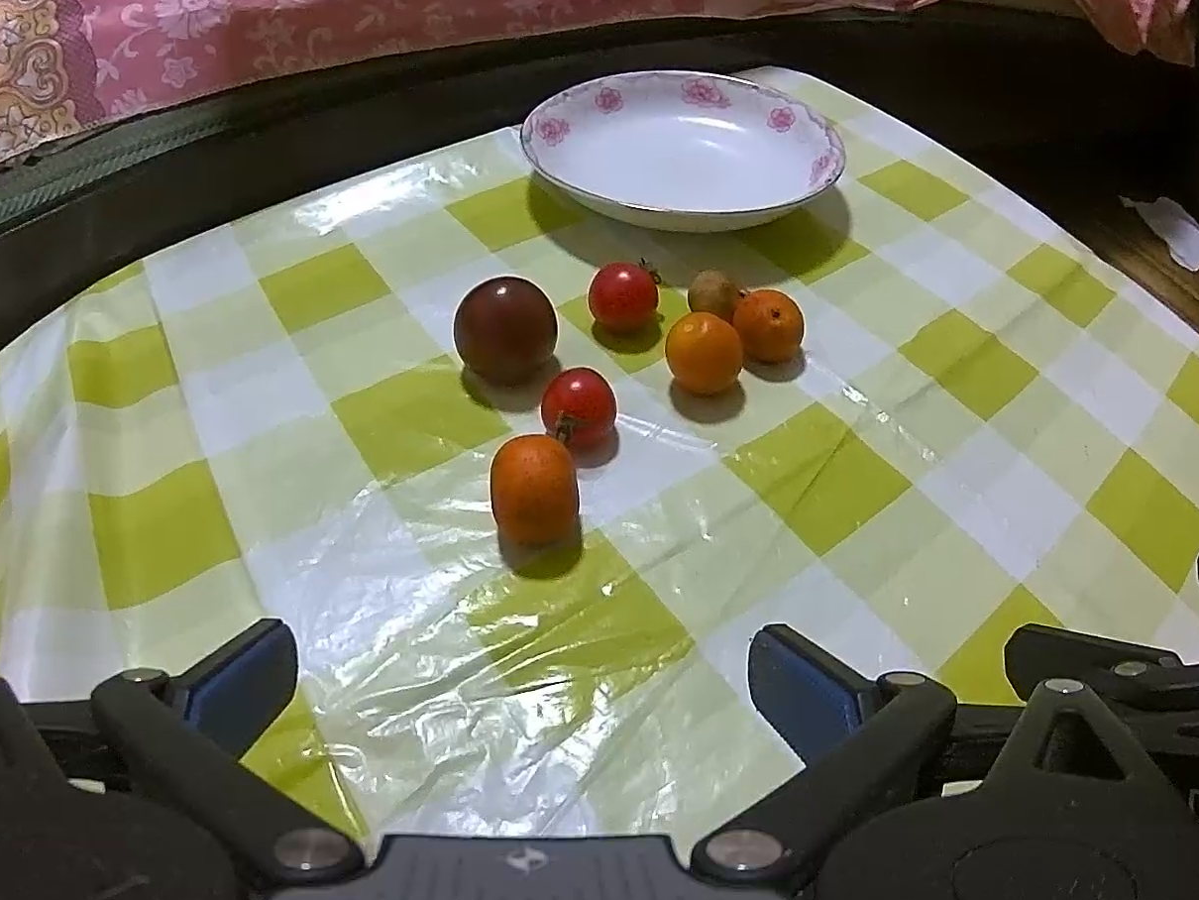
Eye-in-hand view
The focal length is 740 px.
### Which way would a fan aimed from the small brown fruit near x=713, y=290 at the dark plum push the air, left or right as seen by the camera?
left

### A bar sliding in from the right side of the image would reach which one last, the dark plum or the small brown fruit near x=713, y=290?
the dark plum

